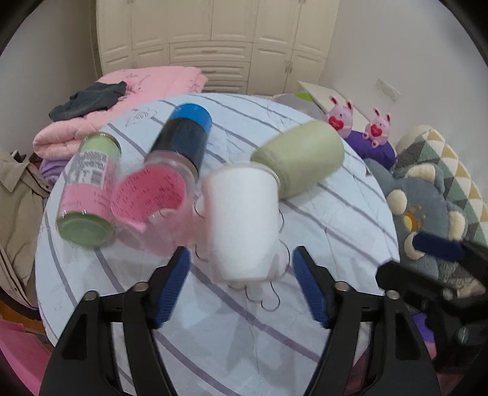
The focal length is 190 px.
- Width of the white paper cup please.
[A] 4 inches
[B] 2 inches
- [B] 2 inches
